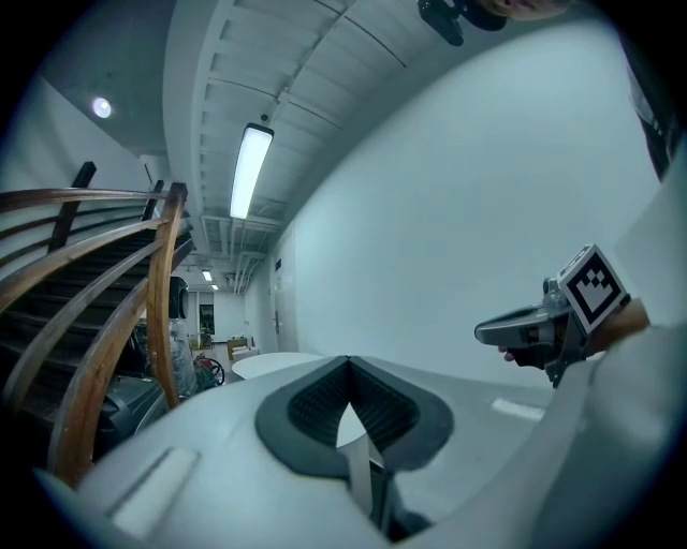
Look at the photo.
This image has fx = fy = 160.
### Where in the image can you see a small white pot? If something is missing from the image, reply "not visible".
not visible

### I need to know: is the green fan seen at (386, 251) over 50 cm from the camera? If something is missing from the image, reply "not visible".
not visible

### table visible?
yes

